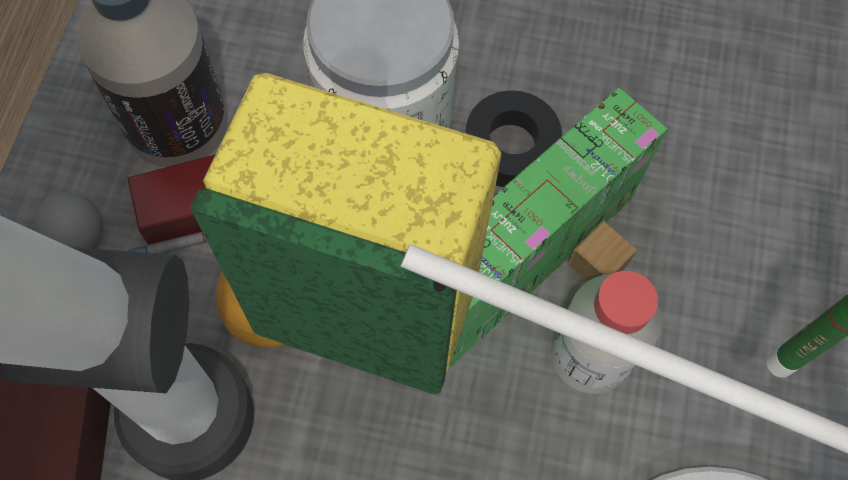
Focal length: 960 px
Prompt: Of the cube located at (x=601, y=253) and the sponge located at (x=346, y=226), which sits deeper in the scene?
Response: The cube.

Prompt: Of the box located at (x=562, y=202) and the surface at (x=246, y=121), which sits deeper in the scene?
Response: The box located at (x=562, y=202).

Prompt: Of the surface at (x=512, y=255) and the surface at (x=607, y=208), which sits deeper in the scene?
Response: The surface at (x=607, y=208).

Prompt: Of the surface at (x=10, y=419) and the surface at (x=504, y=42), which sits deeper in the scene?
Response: The surface at (x=504, y=42).

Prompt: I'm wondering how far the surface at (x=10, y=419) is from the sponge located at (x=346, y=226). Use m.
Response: 0.376 m.

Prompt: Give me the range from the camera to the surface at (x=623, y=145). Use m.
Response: 0.525 m.

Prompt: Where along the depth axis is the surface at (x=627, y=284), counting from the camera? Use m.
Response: 0.487 m.

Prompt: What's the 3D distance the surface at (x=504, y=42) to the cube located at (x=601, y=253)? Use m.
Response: 0.178 m.

